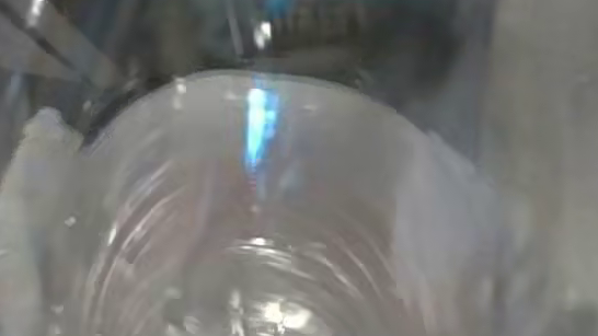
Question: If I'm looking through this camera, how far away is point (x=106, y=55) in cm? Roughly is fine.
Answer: 21 centimetres

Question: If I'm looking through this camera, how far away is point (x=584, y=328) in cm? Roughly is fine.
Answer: 20 centimetres

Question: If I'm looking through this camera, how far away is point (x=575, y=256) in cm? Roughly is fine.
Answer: 21 centimetres

